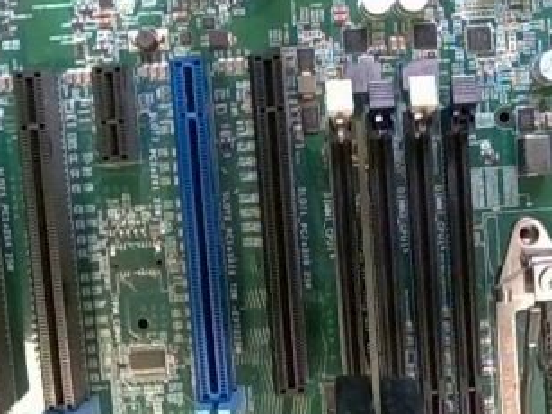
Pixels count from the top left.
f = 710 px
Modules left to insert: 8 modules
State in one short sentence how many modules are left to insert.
There are 8 modules left to insert.
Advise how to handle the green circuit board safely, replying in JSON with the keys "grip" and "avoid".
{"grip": "hold it by its edges", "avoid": "touching the components or contacts, and static discharge"}
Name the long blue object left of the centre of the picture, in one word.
Slot
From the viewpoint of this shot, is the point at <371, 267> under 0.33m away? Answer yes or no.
yes
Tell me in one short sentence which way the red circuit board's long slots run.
The circuit board is green, not red, and its long slots run roughly up and down the picture.
